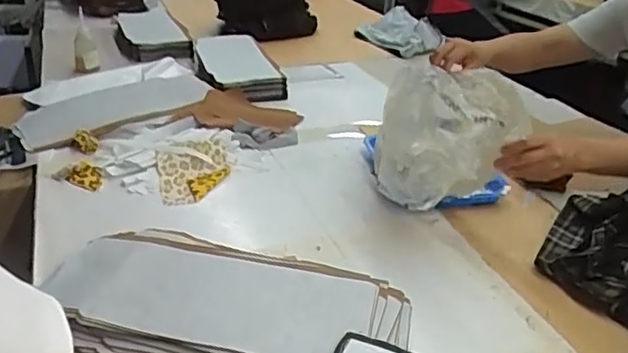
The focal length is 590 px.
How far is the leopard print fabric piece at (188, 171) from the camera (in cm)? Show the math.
Endpoints: (156, 169), (230, 169)
Physical size ≈ 14.4 cm
Apparent size = 230 - 156 = 74 px
Distance from the camera = focal length · physical size / apparent size = 590 · 14.4 / 74 = 114.8 cm
